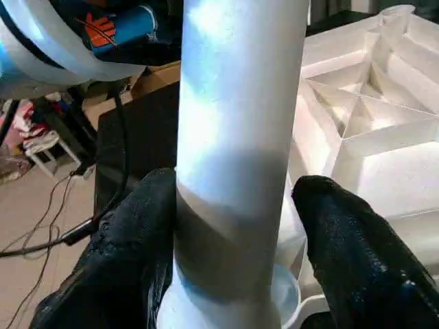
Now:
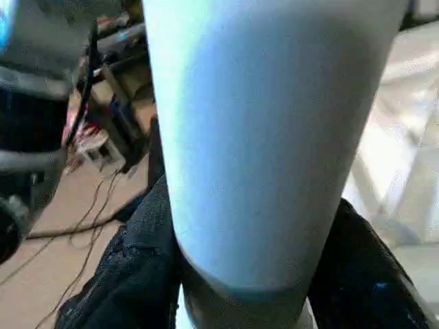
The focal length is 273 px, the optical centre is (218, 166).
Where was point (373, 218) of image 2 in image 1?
hidden
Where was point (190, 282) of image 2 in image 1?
on the gripper
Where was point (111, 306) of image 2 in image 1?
on the gripper
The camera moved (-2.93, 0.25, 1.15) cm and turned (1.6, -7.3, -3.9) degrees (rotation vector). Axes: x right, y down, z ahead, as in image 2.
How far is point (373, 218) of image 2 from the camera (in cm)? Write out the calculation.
In image 1: hidden, so can't triangulate
Depth by eye: about 25.3 cm
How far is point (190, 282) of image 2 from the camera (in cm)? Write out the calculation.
In image 1: it moves with the camera, so can't triangulate
Depth by eye: about 7.3 cm
